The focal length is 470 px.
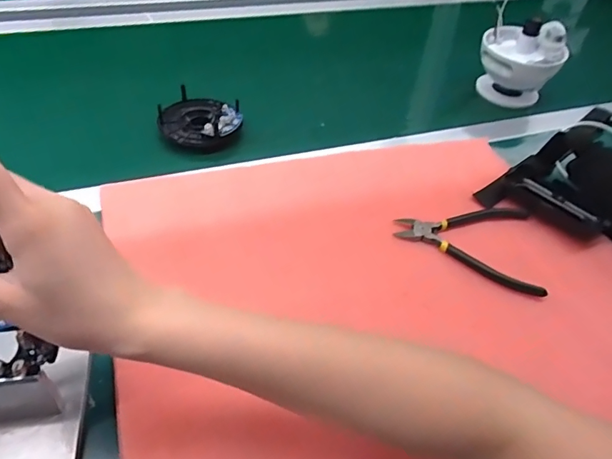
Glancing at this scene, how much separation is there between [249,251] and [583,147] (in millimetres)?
394

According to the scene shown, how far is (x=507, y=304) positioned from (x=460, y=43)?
77.5 centimetres

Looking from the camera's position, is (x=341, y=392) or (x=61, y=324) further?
(x=341, y=392)

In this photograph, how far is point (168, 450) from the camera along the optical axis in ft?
1.081

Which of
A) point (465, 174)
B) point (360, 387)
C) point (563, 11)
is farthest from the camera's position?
point (563, 11)

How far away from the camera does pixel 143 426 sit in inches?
13.17

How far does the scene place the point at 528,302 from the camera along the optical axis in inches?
17.81

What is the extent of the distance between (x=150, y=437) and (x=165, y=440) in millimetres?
11

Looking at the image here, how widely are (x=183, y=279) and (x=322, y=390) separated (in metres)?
0.286

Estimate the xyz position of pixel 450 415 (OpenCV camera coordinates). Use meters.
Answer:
(0.081, 0.105, 0.265)

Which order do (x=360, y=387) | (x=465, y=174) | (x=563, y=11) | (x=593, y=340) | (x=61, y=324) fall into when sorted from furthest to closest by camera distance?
(x=563, y=11) → (x=465, y=174) → (x=593, y=340) → (x=360, y=387) → (x=61, y=324)

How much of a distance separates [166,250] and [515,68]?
1.806ft

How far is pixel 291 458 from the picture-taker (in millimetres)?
333

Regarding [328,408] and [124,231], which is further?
[124,231]

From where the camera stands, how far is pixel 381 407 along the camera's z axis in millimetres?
273

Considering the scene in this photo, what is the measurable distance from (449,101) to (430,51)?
0.126m

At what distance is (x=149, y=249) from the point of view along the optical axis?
1.711ft

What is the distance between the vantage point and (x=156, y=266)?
520mm

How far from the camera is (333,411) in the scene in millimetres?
276

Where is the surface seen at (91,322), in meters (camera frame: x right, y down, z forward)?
(-0.114, 0.050, 0.251)

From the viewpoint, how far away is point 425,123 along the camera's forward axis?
3.999ft

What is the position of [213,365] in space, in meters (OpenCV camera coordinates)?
(-0.054, 0.079, 0.273)
